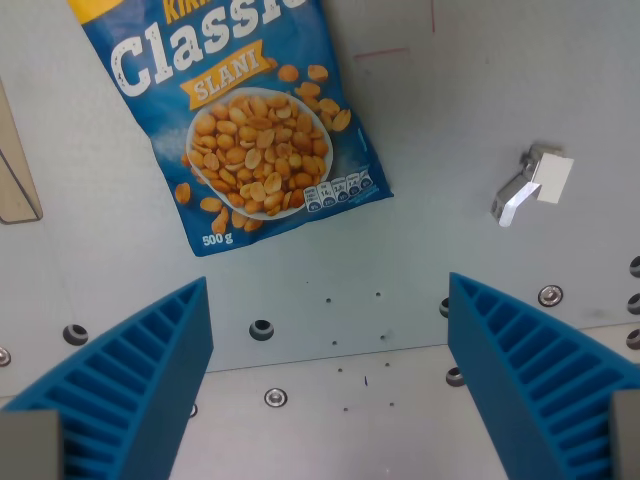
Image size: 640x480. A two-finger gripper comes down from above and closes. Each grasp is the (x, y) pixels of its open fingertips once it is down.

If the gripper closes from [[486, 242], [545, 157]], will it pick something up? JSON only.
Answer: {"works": false, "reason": "finger_hits_object"}

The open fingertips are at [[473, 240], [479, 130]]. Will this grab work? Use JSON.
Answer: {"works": false, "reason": "misses"}

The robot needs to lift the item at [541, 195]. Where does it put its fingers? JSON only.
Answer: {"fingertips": [[498, 171], [561, 203]]}

